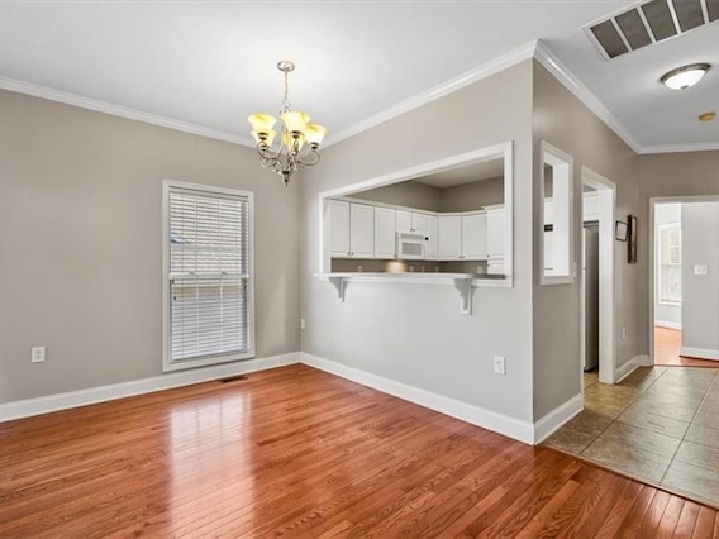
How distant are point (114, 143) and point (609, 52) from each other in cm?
435

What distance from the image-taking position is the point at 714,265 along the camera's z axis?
5.50 m

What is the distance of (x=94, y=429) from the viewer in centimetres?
286

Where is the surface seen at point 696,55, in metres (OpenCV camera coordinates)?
(2.54, -1.62, 2.89)

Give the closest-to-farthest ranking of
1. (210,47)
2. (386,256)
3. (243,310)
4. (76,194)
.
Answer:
(210,47) → (76,194) → (243,310) → (386,256)

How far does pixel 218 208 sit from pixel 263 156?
176 cm

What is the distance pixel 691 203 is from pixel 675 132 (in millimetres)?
1414

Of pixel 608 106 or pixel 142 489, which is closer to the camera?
pixel 142 489

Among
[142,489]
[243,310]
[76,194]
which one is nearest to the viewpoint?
[142,489]

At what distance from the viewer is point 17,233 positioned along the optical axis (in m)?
3.05

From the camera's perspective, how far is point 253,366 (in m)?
4.51

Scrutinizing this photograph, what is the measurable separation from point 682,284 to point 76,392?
7974 millimetres

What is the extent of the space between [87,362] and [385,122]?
148 inches

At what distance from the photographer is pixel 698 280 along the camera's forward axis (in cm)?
563

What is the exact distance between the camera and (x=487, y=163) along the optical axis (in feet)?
16.7

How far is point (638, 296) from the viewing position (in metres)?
5.02

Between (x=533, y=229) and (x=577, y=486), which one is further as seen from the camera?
(x=533, y=229)

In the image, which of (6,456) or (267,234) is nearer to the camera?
(6,456)

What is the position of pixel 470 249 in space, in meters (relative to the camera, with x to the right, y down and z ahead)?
(1.83, -0.32, 6.18)

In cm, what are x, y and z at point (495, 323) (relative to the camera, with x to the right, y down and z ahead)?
(107, 43, 294)

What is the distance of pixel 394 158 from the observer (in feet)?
12.3

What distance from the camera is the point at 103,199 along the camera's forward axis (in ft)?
11.4

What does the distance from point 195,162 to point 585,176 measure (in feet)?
13.2
